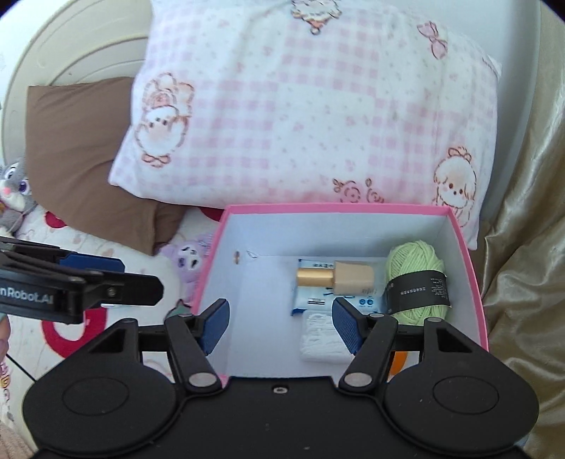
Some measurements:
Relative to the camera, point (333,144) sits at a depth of 36 cm.
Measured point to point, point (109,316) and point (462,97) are 68 cm apart.
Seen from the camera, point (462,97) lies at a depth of 29 cm.
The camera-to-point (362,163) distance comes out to 35 cm.
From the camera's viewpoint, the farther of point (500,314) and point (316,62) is point (500,314).
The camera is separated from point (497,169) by 40 cm.
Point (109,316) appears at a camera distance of 37 cm.
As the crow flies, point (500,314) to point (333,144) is 55 cm.
